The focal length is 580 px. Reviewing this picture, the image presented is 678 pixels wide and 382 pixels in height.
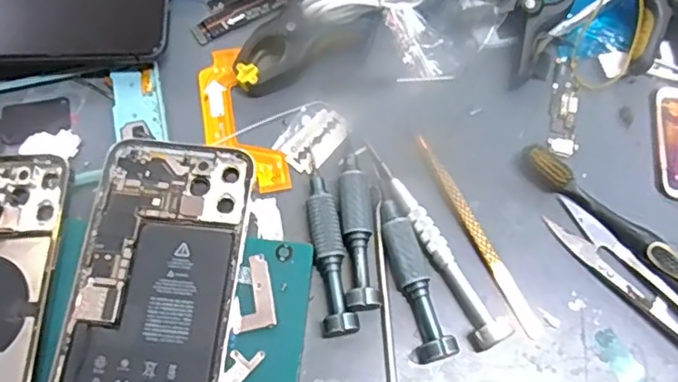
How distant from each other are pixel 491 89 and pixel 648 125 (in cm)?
9.2

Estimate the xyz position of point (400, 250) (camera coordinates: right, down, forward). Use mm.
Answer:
(32, 31, 304)

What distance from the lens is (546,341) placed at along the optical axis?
296mm

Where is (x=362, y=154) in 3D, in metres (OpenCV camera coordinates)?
(0.013, -0.021, 0.331)

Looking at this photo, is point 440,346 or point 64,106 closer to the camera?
point 440,346

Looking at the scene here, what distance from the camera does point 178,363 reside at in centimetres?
27.1

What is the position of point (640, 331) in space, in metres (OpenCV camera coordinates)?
(0.154, 0.072, 0.299)

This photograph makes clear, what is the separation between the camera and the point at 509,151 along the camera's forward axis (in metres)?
0.337

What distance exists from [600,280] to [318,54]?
0.200 metres

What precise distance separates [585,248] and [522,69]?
108 mm

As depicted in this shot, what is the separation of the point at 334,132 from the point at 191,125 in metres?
0.083

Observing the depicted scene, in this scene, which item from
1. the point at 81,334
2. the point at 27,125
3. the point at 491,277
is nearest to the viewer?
the point at 81,334

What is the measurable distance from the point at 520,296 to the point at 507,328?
0.027m

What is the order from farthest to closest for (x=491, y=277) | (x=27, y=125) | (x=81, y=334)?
(x=27, y=125)
(x=491, y=277)
(x=81, y=334)

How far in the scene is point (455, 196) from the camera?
31.8cm

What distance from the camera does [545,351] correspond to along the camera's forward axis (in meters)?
0.294

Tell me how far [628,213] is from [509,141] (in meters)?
0.074

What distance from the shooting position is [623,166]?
1.086 feet

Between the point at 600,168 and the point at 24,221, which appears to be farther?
the point at 600,168

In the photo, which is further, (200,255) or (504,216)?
(504,216)

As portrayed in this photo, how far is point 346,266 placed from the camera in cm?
30.2

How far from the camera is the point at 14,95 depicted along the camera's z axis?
34.5cm

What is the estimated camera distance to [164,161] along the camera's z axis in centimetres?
31.3
